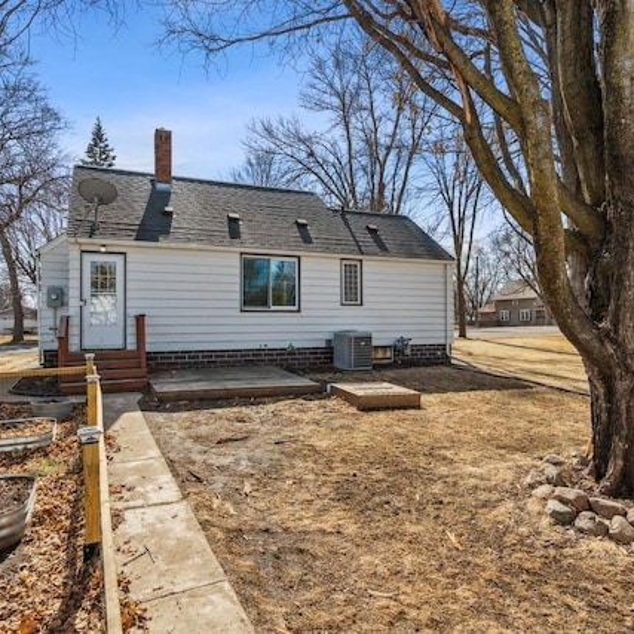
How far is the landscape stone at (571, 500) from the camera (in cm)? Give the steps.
Edges: (554, 488), (589, 506)
Actual span ≈ 28.8 cm
Span in pixels = √((589 − 554)² + (506 − 488)²) = 39 px
Focal length ≈ 450 px
Depth = focal length × actual span ÷ span in pixels = 450 × 28.8 ÷ 39 = 332.3 cm
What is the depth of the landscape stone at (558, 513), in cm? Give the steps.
Edges: (545, 505), (574, 519)
Actual span ≈ 22.9 cm
Span in pixels = √((574 − 545)² + (519 − 505)²) = 32 px
Depth = focal length × actual span ÷ span in pixels = 450 × 22.9 ÷ 32 = 322.0 cm
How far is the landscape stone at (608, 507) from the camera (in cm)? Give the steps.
Edges: (588, 502), (626, 512)
Actual span ≈ 27.8 cm
Span in pixels = √((626 − 588)² + (512 − 502)²) = 39 px
Depth = focal length × actual span ÷ span in pixels = 450 × 27.8 ÷ 39 = 320.8 cm
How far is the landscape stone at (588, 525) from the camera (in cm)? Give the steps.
Edges: (574, 521), (608, 529)
Actual span ≈ 24.0 cm
Span in pixels = √((608 − 574)² + (529 − 521)²) = 35 px
Depth = focal length × actual span ÷ span in pixels = 450 × 24.0 ÷ 35 = 308.6 cm
